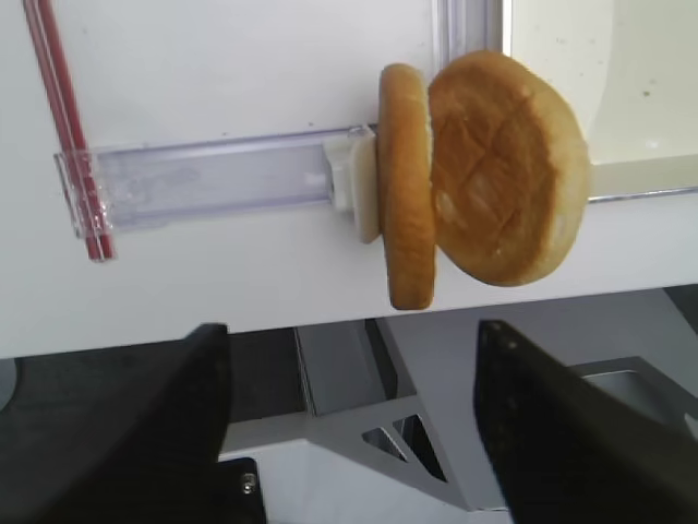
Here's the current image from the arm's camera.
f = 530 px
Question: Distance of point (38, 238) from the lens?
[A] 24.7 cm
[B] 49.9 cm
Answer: A

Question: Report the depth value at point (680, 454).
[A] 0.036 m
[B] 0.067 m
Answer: B

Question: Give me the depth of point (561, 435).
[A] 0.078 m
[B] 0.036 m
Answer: A

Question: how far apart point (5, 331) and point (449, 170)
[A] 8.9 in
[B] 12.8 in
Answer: A

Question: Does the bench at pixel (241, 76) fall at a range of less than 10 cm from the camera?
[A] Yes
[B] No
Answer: B

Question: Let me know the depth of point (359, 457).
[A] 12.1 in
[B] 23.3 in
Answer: A

